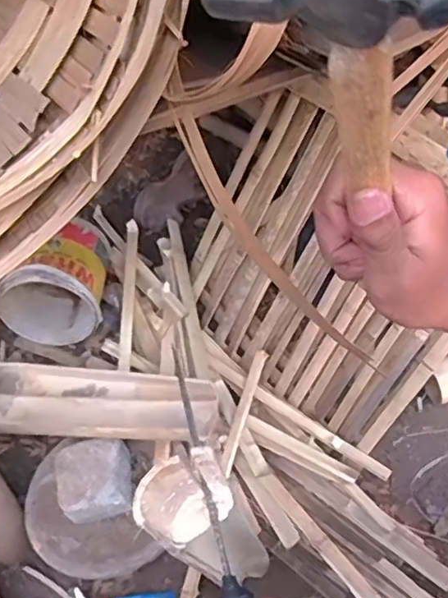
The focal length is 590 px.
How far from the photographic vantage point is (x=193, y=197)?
4.308ft

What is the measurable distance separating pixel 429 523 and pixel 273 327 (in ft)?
1.378

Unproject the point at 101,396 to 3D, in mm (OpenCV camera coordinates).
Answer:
(-203, 165, 1019)

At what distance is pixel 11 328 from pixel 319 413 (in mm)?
611

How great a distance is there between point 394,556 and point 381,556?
2.0cm

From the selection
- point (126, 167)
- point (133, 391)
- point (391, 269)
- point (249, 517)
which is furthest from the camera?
point (126, 167)

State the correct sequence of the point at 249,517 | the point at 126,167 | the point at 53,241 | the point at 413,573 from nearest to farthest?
the point at 413,573 → the point at 249,517 → the point at 53,241 → the point at 126,167

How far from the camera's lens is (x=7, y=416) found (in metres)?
0.968

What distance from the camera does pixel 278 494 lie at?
2.993 ft

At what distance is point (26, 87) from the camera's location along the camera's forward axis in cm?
44.1

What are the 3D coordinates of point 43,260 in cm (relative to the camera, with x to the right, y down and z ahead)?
(-31.6, -6.5, 109.6)

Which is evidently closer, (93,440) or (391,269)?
(391,269)

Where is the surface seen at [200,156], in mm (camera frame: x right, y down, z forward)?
(-16, -105, 450)

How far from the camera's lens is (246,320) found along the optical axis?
1.082 meters

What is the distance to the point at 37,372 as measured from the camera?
3.484 ft

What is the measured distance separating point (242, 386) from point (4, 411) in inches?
15.12

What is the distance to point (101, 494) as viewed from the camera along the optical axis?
2.866 ft

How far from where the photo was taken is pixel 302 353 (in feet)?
3.274

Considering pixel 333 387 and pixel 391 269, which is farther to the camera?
pixel 333 387

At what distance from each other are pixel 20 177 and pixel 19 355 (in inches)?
33.55

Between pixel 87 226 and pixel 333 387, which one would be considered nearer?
pixel 333 387

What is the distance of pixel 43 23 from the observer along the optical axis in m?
0.469

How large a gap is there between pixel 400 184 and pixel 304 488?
73.0 cm
